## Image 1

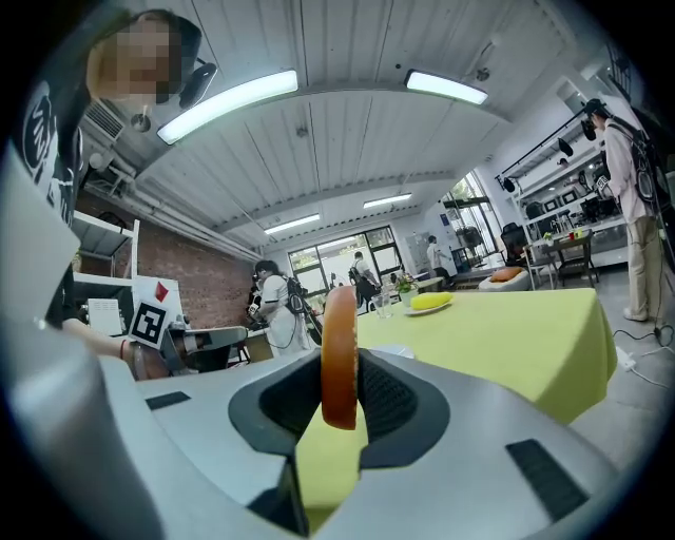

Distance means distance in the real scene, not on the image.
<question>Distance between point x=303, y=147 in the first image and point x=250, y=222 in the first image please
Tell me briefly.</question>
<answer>Around 1.79 m.</answer>
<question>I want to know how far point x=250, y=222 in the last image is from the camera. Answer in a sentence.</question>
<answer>Point x=250, y=222 in the last image sits about 2.83 m away.</answer>
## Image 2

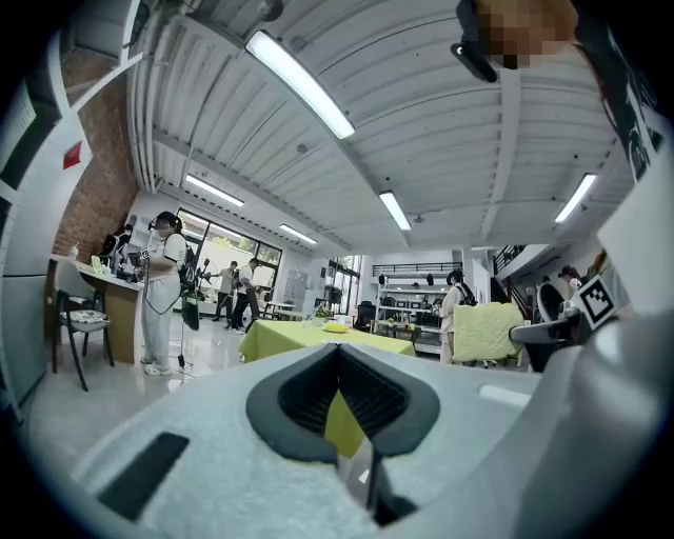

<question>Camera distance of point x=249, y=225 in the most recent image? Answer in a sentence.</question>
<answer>The camera is 4.30 m from point x=249, y=225 in the most recent image.</answer>
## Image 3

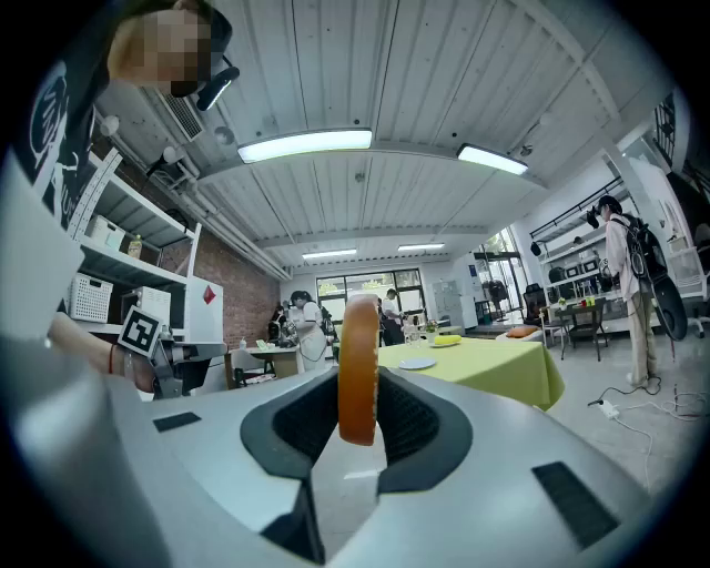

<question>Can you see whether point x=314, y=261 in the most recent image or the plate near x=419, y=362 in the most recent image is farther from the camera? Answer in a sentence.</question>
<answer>Point x=314, y=261 in the most recent image sits farther back.</answer>
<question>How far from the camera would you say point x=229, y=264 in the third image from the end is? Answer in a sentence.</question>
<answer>It's about 3.32 m away.</answer>
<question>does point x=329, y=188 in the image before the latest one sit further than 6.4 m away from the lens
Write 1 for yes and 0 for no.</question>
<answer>0</answer>
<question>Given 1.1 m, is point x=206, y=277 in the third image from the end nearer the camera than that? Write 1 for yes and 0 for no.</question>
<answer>0</answer>
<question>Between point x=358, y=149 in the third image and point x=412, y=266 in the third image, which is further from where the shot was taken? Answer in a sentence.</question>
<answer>Point x=412, y=266 in the third image, it's more distant.</answer>
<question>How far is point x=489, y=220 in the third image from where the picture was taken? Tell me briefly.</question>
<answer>Approximately 3.25 m.</answer>
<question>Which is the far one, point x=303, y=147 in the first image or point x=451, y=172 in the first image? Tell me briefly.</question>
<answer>Looks like point x=451, y=172 in the first image.</answer>
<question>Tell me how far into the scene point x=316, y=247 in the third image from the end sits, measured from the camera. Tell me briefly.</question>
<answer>4.60 m.</answer>
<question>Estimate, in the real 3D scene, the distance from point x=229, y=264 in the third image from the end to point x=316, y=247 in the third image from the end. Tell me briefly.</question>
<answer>Around 2.39 m, point to point.</answer>
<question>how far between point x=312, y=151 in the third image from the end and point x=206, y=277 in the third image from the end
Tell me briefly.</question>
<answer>roughly 2.85 m</answer>
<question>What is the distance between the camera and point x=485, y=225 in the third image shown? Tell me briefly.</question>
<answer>About 3.52 m from the camera.</answer>
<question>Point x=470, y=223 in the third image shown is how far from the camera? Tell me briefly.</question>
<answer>Looks like 3.44 m.</answer>
